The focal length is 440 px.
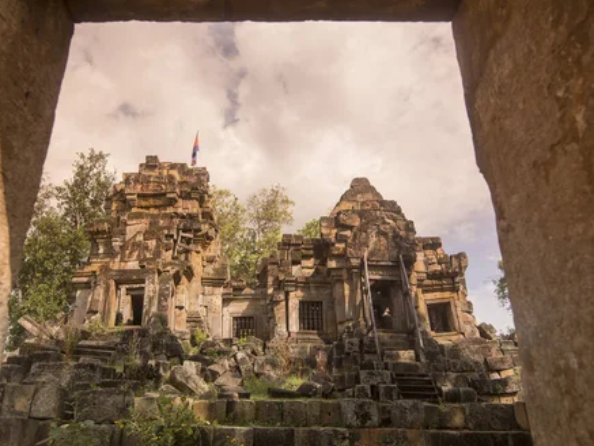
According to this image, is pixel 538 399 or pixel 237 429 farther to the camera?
pixel 237 429

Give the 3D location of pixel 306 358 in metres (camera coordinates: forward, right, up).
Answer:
(13.34, 0.26, -4.11)

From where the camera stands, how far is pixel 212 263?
65.4ft

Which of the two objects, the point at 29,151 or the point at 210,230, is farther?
the point at 210,230

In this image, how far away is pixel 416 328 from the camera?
15.9 metres

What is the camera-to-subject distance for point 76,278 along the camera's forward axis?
17.1 meters

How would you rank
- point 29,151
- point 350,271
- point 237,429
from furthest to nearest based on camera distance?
1. point 350,271
2. point 237,429
3. point 29,151

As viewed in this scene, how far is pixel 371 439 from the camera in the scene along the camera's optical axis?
269 inches

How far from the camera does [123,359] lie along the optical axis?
438 inches

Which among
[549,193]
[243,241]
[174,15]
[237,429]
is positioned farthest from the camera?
[243,241]

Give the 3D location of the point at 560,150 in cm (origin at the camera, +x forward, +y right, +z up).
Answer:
(135, 77, 21)

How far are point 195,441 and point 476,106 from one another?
561 cm

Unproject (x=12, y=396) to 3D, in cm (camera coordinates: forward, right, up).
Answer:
(633, -429, -262)

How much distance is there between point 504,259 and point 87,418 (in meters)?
6.41

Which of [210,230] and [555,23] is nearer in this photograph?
[555,23]

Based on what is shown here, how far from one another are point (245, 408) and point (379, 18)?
6.64m

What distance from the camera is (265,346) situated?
15530 mm

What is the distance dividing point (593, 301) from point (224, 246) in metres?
29.8

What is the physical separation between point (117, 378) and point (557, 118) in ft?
30.7

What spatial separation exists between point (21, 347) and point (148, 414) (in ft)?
25.9

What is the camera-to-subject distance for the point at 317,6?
2098 mm

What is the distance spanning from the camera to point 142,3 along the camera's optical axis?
6.68 feet

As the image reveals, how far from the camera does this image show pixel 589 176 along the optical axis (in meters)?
1.23
